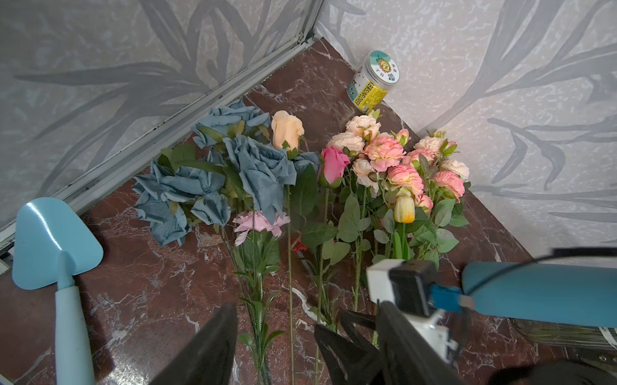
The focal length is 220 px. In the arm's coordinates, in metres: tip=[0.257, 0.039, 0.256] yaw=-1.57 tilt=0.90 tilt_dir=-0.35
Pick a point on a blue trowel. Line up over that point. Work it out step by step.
Blue trowel: at (58, 250)
Going straight down, the gripper lands at: (239, 288)
Error right in the image ≈ -0.202 m
Error up in the image ≈ 0.041 m
Image right, in the arm's axes = (cos(yaw), sin(yaw)) = (cos(-1.57), sin(-1.57)) = (0.001, -1.000)
Image up, in the arm's axes = (-sin(yaw), cos(yaw)) = (1.000, 0.001)
Move = error right × image right + error up × image up = -0.202 × (0.001, -1.000) + 0.041 × (1.000, 0.001) = (0.041, 0.202) m
New position = tip + move = (0.257, 0.039) + (0.041, 0.202) = (0.298, 0.241) m
Length of the move = √(0.041² + 0.202²) = 0.206 m
Already lined up (within 0.02 m)? 0.206 ≥ 0.02, so no
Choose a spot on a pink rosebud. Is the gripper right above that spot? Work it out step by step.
Pink rosebud: at (446, 179)
Going straight down, the gripper lands at: (239, 288)
Error right in the image ≈ 0.374 m
Error up in the image ≈ 0.186 m
Image right, in the arm's axes = (cos(yaw), sin(yaw)) = (cos(-1.57), sin(-1.57)) = (0.001, -1.000)
Image up, in the arm's axes = (-sin(yaw), cos(yaw)) = (1.000, 0.001)
Move = error right × image right + error up × image up = 0.374 × (0.001, -1.000) + 0.186 × (1.000, 0.001) = (0.186, -0.374) m
New position = tip + move = (0.257, 0.039) + (0.186, -0.374) = (0.443, -0.335) m
Length of the move = √(0.186² + (-0.374)²) = 0.418 m
Lined up (within 0.02 m)? 0.418 ≥ 0.02, so no
